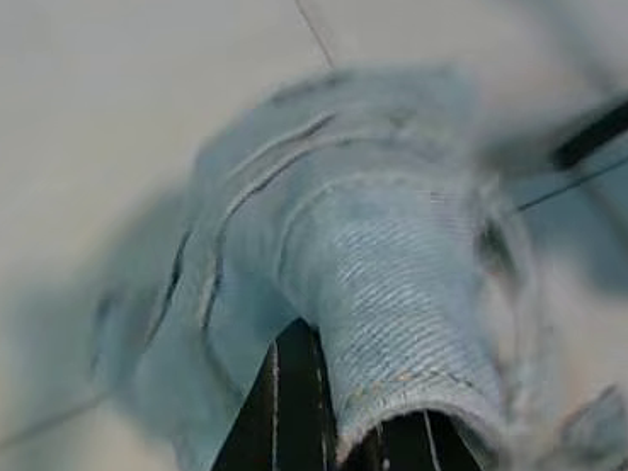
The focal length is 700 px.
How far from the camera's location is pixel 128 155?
29.79 inches

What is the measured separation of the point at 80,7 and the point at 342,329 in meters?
0.799

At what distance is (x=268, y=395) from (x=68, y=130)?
75.2cm

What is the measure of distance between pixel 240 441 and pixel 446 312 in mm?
32

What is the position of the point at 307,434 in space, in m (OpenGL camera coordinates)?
(-0.001, -0.021, -0.074)

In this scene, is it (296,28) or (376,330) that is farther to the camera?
(296,28)

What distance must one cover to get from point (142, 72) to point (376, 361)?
745 mm

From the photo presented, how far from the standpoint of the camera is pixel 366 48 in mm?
770

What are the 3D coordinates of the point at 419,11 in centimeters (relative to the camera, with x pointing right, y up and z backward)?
(11.8, 25.2, -78.4)

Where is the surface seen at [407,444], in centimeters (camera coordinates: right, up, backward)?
(1.0, -2.3, -7.5)

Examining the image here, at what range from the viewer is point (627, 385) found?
68.7cm

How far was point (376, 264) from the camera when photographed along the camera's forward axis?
3.84 inches

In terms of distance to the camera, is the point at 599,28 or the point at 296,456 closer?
the point at 296,456

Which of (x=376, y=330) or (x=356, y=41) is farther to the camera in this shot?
(x=356, y=41)

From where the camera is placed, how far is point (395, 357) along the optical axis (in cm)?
8.1

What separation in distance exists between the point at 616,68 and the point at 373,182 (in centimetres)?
76.3

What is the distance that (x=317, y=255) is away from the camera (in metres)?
0.103

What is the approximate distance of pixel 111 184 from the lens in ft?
2.464

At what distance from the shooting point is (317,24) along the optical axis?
771 millimetres

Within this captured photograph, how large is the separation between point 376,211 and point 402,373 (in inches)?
1.44

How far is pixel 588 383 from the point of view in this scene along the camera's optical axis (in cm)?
68.5
